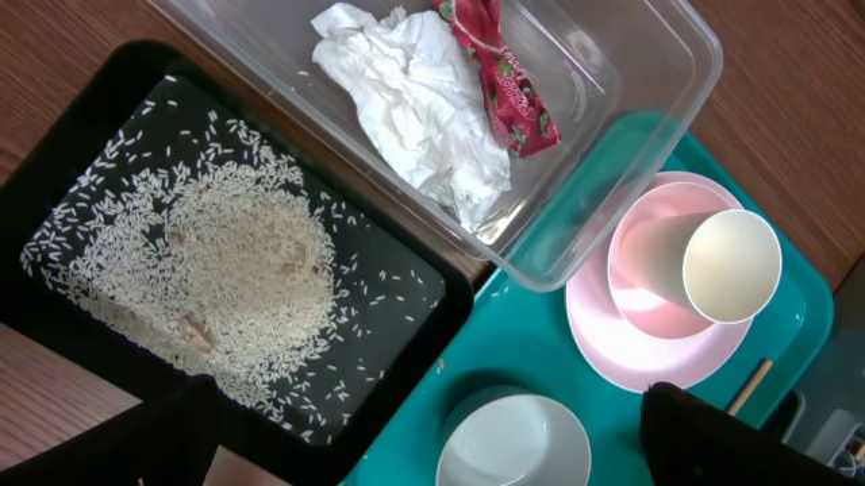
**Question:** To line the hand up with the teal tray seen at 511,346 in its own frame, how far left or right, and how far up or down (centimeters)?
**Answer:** right 6.4cm and down 16.2cm

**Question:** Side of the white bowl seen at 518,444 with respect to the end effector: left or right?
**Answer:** right

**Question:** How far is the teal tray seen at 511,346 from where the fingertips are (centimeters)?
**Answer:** about 27.7cm

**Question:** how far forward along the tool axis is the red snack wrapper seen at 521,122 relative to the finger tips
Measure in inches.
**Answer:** about 8.8in

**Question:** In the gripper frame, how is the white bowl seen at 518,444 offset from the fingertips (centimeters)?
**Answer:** right 7.1cm, down 23.9cm and forward 18.4cm

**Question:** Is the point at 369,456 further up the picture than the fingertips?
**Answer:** no

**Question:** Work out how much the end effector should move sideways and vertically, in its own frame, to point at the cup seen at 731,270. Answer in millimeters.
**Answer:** right 206mm and down 76mm

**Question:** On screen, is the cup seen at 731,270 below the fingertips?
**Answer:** no

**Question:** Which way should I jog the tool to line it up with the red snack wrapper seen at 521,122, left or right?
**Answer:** right

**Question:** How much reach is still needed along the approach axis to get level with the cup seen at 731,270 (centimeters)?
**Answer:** about 19.2cm

